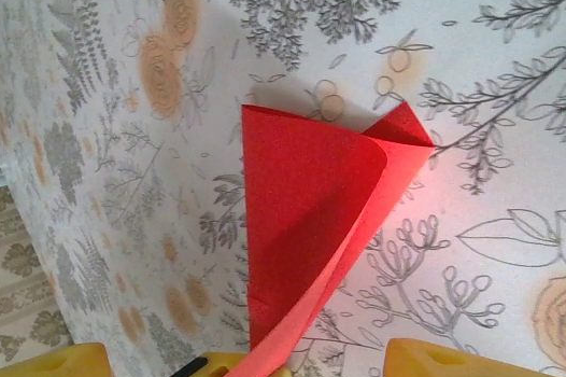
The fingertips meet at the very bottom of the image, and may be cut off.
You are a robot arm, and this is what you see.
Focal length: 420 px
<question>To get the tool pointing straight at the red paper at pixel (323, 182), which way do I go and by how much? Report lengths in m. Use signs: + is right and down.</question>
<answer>(0.030, -0.011)</answer>
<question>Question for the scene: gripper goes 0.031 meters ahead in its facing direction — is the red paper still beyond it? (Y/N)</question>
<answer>Y</answer>
